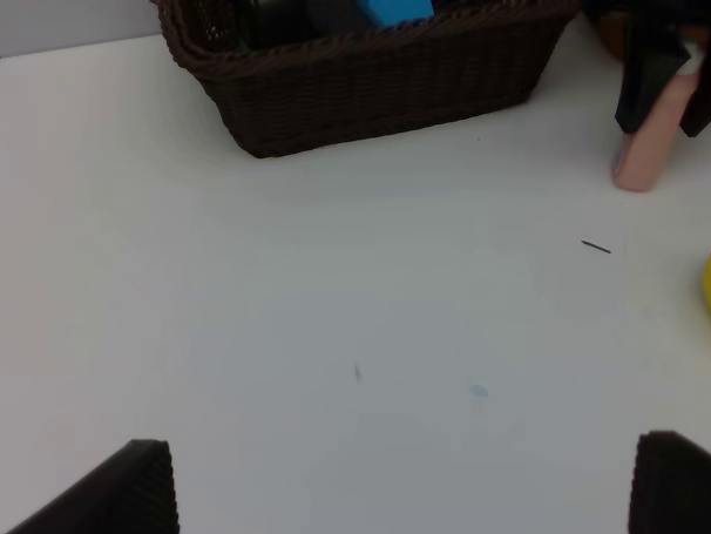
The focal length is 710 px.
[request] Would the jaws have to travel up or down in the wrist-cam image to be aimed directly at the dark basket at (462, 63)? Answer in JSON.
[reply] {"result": "up"}
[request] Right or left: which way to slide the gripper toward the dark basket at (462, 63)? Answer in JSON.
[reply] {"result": "right"}
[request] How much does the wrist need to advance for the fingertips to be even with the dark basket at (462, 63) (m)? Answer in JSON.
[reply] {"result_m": 0.424}
